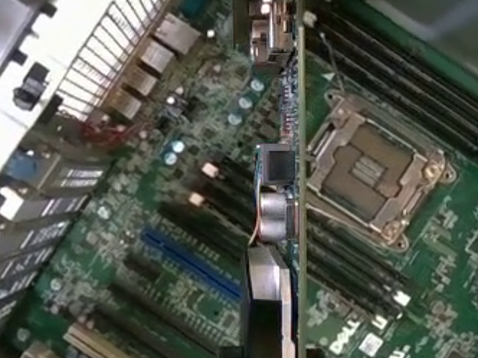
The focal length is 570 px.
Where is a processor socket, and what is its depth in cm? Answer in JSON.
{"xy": [376, 174], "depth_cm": 37.3}
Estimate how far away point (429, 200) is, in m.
0.375
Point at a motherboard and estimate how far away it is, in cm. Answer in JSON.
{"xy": [447, 203], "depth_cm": 37.4}
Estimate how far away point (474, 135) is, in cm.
37.0
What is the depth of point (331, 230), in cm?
37.3
